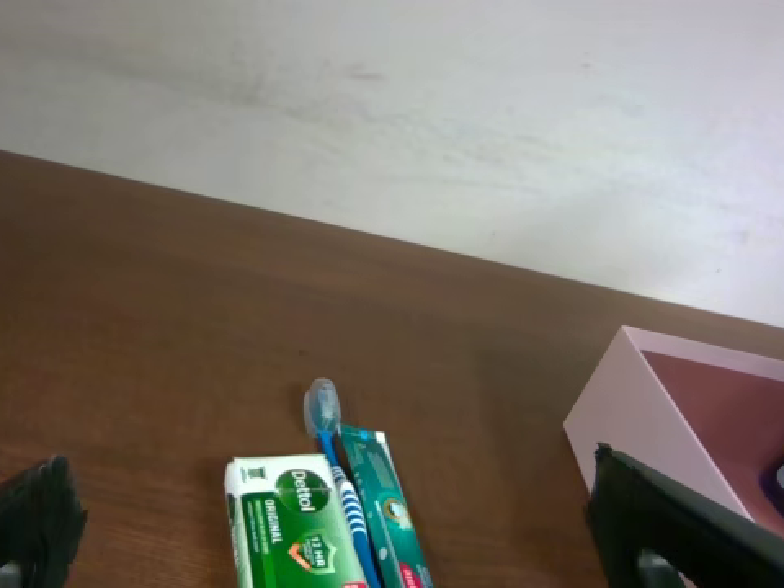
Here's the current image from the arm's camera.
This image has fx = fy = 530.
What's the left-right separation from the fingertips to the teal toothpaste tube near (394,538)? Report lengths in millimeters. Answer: Measured sideways from the fingers, the position of the teal toothpaste tube near (394,538) is 28 mm to the right.
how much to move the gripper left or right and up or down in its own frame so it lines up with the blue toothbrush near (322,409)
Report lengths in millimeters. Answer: The alignment correction needed for the blue toothbrush near (322,409) in the tool frame is 10 mm to the left and 137 mm down.
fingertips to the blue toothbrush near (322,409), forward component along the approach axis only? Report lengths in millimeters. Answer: The forward offset of the blue toothbrush near (322,409) from the gripper's fingertips along the approach axis is 195 mm.
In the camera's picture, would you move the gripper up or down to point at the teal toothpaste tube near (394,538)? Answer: To face the teal toothpaste tube near (394,538) head-on, the arm should shift in its camera frame down.
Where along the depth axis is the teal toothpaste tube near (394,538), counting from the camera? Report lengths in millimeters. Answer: In this image, the depth of the teal toothpaste tube near (394,538) is roughly 263 mm.
